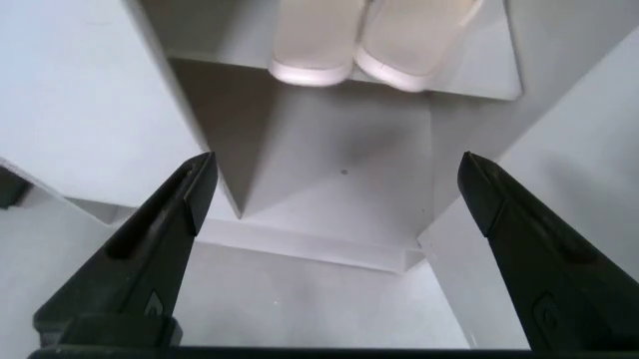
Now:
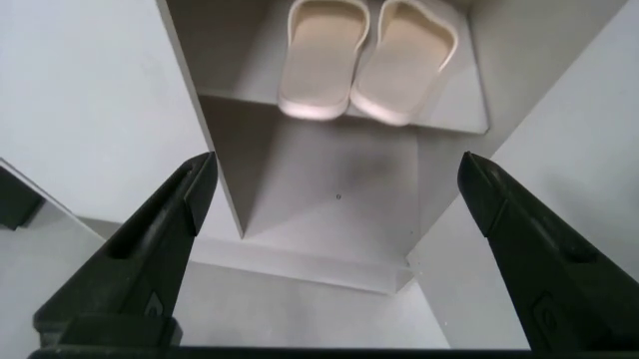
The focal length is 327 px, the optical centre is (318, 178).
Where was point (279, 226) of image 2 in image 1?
[279, 205]
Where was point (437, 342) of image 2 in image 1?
[448, 323]
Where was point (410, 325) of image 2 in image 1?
[420, 304]
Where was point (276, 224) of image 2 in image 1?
[276, 203]
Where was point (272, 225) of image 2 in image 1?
[272, 204]
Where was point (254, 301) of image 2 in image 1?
[256, 281]
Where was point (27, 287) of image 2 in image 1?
[24, 269]
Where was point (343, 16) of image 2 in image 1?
out of view
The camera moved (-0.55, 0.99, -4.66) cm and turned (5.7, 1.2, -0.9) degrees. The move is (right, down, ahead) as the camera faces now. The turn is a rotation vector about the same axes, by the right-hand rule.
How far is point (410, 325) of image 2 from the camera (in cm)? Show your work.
In image 1: (420, 304)
Lens distortion: small
Corrected for the turn = (420, 304) rotated by (-5.7, -1.2, 0.9) degrees = (415, 344)
Disparity in y = 344 − 325 = 19 px
Pixels from centre = 344 − 178 = 166 px
Depth = (focal length × move down − pixels from centre × move ahead) / disparity = (327 × 0.99 − 166 × (-4.66)) / 19 = (323.73 − (-773.56)) / 19 = 1097.29 / 19 = 57.8 cm
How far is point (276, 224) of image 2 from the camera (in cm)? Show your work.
In image 1: (276, 203)
Lens distortion: small
Corrected for the turn = (276, 203) rotated by (-5.7, -1.2, 0.9) degrees = (268, 235)
Disparity in y = 235 − 224 = 11 px
Pixels from centre = 235 − 178 = 57 px
Depth = (focal length × move down − pixels from centre × move ahead) / disparity = (327 × 0.99 − 57 × (-4.66)) / 11 = (323.73 − (-265.62)) / 11 = 589.35 / 11 = 53.6 cm
